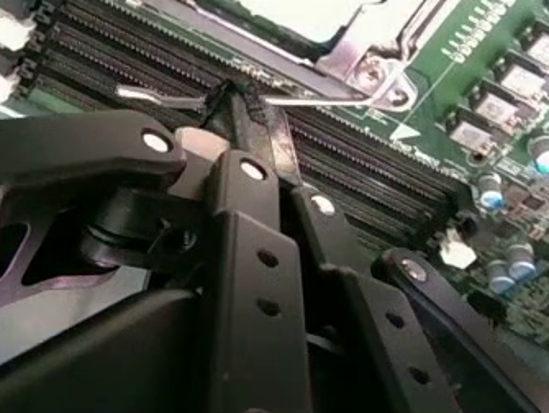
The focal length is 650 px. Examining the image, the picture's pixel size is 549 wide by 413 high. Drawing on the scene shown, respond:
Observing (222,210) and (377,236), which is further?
(377,236)

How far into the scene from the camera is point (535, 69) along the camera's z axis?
17.8 centimetres

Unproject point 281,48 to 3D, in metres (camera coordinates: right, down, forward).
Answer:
(0.002, -0.045, 0.182)

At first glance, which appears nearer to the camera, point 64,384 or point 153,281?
point 64,384

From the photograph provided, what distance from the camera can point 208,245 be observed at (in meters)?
0.100

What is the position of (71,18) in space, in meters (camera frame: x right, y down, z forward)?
(-0.059, -0.055, 0.182)

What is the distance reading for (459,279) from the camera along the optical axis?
0.787ft

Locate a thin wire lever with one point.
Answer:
(141, 92)

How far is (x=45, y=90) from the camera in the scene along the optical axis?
0.659ft

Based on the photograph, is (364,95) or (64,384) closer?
(64,384)

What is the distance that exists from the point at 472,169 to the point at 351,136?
3.9cm

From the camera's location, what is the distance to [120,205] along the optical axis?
0.109 m

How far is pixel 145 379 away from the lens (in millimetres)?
75

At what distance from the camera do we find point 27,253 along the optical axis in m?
0.098

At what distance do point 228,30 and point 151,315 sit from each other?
0.381 feet

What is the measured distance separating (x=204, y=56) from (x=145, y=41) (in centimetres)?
1.8

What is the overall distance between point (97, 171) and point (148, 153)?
0.012 m

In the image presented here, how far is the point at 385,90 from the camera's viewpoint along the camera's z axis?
19.1 centimetres
